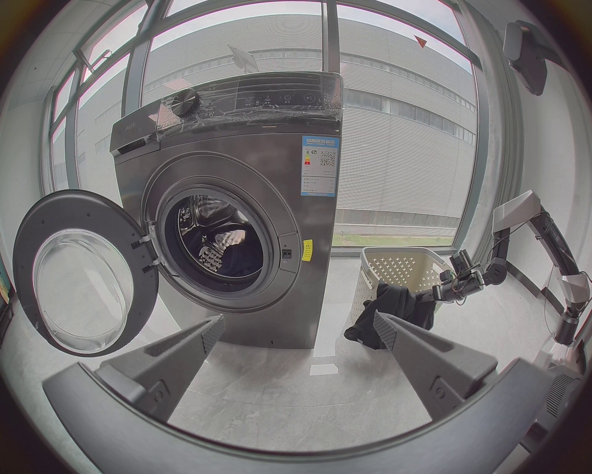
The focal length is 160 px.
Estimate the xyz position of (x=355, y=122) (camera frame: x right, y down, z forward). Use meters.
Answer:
(0.391, -0.746, 0.869)

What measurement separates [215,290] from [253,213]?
0.279 meters

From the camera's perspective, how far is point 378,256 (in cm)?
63.9

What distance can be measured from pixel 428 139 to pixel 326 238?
1308mm

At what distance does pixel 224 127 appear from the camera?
0.791 ft

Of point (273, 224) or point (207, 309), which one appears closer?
point (273, 224)

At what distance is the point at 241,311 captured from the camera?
459mm

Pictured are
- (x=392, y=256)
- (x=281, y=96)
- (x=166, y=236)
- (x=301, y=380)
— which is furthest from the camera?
(x=392, y=256)

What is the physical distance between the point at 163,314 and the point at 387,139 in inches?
67.87

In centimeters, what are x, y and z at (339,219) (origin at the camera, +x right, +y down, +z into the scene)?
(32.1, -12.6, 116.0)

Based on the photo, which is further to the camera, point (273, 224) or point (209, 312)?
point (209, 312)

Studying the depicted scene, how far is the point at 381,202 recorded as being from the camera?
3.617 feet

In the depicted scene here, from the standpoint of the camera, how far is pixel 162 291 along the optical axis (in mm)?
448

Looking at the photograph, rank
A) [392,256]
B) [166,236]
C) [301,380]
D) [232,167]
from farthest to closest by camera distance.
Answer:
[392,256]
[301,380]
[166,236]
[232,167]

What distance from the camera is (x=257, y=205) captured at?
1.048 feet

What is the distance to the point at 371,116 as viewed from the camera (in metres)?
0.846

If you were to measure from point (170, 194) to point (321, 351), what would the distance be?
28.77 inches

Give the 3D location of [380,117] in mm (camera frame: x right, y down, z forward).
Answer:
(568, -800, 845)

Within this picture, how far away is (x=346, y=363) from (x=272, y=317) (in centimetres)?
36.6

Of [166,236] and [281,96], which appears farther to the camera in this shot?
[166,236]

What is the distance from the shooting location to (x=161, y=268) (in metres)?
0.408

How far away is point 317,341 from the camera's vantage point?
0.599 metres

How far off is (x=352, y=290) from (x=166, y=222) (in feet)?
3.040
